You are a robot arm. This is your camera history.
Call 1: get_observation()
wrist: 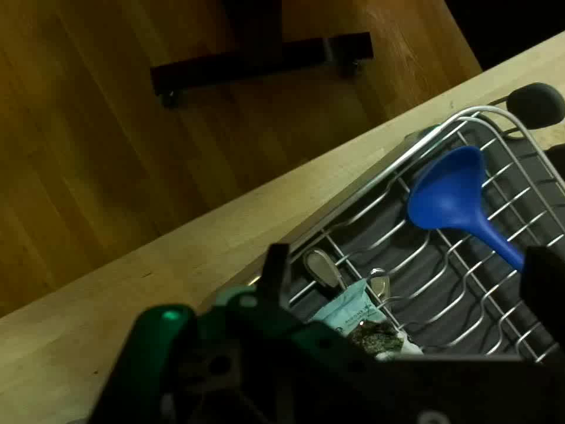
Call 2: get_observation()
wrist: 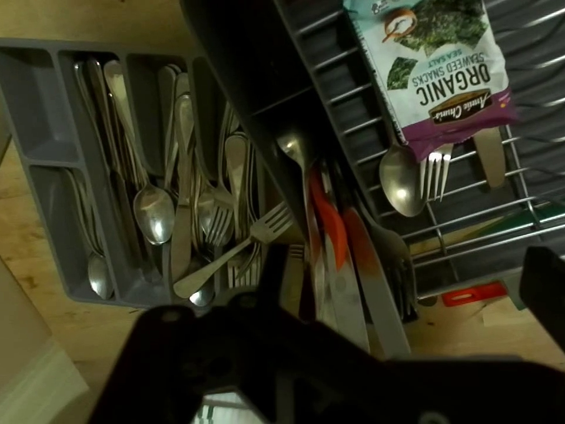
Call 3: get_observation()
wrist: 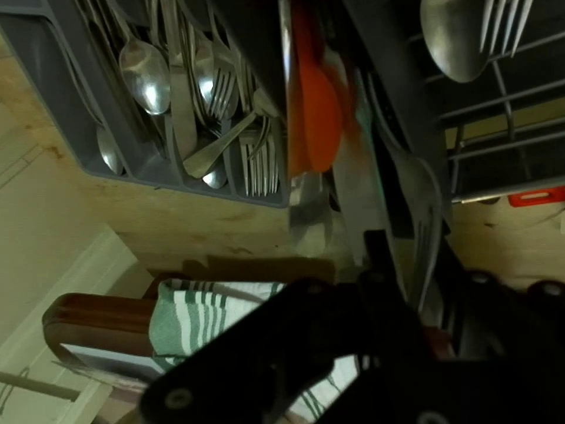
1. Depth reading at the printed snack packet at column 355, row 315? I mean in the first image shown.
0.4 m
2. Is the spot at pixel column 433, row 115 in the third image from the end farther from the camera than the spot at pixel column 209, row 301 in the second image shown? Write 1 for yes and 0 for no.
0
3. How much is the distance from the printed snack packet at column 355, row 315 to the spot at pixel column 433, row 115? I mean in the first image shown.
0.2 m
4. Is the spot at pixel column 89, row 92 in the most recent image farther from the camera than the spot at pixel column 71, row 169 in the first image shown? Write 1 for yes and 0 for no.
0
